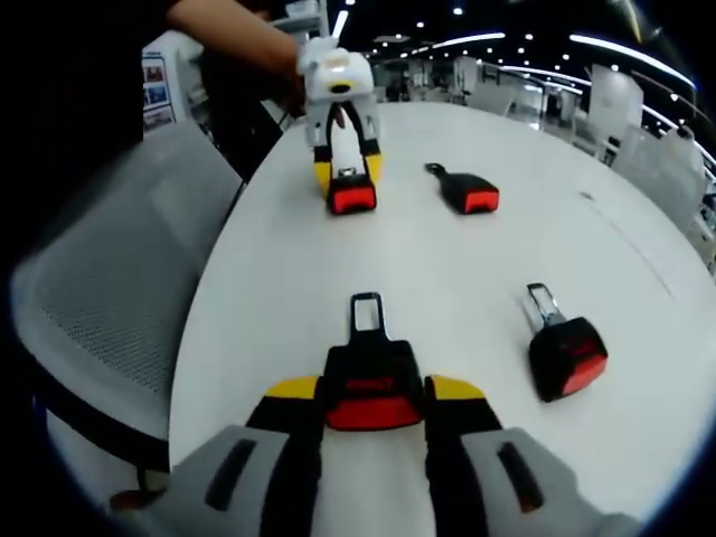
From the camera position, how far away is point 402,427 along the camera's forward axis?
0.355 feet

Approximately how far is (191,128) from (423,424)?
52.7cm

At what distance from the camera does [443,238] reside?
0.702 feet

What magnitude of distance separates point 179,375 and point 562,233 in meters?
0.413

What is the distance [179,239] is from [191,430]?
0.227m

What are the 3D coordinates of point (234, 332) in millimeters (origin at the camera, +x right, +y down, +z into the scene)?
(-104, 46, 163)

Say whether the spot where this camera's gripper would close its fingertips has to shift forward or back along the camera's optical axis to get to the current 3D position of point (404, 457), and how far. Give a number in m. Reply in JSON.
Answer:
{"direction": "back", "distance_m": 0.030}

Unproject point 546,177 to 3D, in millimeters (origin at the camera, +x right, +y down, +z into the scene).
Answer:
(343, -185, 321)

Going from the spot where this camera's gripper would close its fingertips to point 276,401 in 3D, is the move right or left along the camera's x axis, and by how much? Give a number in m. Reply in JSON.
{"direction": "left", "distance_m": 0.038}

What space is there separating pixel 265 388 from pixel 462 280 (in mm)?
164

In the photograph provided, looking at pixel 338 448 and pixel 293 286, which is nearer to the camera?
pixel 338 448

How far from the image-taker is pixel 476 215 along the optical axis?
23.8 cm

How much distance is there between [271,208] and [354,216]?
5.01 inches

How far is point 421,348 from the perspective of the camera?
0.141 m

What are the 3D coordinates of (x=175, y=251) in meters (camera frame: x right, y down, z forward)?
(-0.228, -0.029, 0.215)

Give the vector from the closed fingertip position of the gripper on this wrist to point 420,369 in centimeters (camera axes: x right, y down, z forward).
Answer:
(2.9, -0.5, 0.6)

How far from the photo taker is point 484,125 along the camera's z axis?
0.655 metres

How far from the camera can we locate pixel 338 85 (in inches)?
7.54

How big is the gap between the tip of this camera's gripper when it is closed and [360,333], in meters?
0.032

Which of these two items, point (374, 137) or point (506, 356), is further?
point (374, 137)

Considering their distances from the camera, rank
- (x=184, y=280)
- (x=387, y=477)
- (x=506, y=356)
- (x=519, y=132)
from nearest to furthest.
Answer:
(x=387, y=477) → (x=506, y=356) → (x=184, y=280) → (x=519, y=132)

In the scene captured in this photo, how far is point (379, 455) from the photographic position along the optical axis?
0.321 feet

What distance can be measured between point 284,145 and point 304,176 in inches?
13.36

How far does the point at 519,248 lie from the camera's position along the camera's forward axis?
194mm

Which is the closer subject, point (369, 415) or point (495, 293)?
point (369, 415)

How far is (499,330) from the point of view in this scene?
141 mm

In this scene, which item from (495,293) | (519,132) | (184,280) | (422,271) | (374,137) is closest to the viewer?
(495,293)
